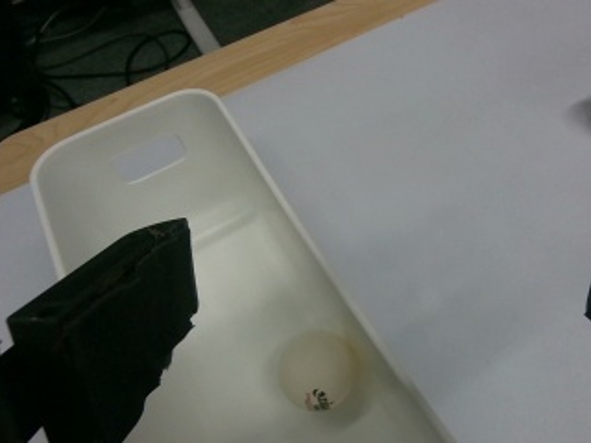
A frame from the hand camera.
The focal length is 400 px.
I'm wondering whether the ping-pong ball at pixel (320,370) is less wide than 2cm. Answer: no
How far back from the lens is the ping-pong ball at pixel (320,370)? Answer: ~8.8in
